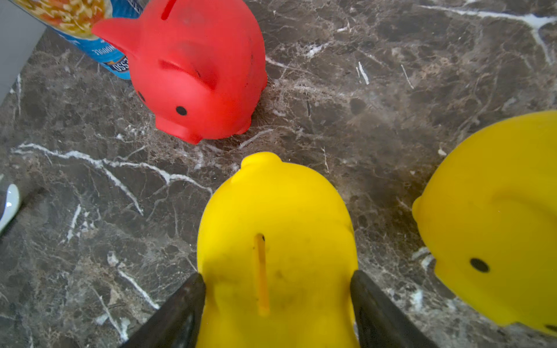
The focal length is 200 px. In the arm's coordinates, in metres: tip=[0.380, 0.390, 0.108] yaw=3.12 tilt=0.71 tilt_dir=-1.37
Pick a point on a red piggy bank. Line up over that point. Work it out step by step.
Red piggy bank: pixel (192, 46)
Spot straight below the gripper: (278, 284)
Offset right in the picture ≈ -0.051 m
Offset up in the picture ≈ 0.123 m
Picture right, in the arm's axes = (cos(yaw), sin(yaw)) = (cos(3.12), sin(3.12)) = (-1.000, 0.022)
Picture up, in the arm's axes = (-sin(yaw), cos(yaw)) = (-0.022, -1.000)
Move = offset right × picture right + offset up × picture up = -0.051 × (-1.000, 0.022) + 0.123 × (-0.022, -1.000) = (0.048, -0.124) m
Target = tip + move = (0.380, 0.390) + (0.048, -0.124) = (0.428, 0.266) m
Length of the move = √(0.048² + (-0.124)²) = 0.133 m
Lined up before the move (within 0.02 m)? 0.133 ≥ 0.02, so no
